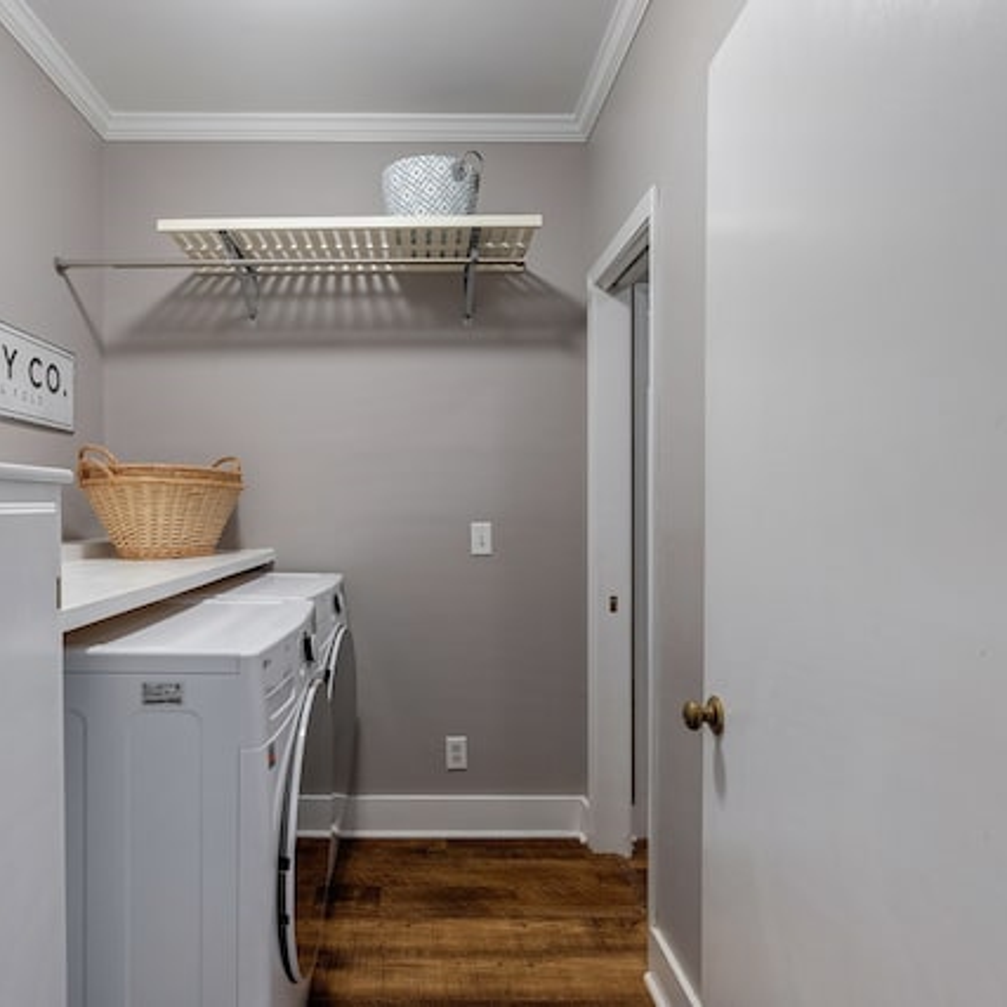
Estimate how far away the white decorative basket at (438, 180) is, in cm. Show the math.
Edges: (381, 187), (481, 182)
True size ~ 29.8 cm
Size in the image = sqrt((481 - 381)**2 + (187 - 182)**2) = 100 px
Focal length ~ 680 px
Distance from the camera = focal length * true size / size in the image = 680 * 29.8 / 100 = 202.6 cm
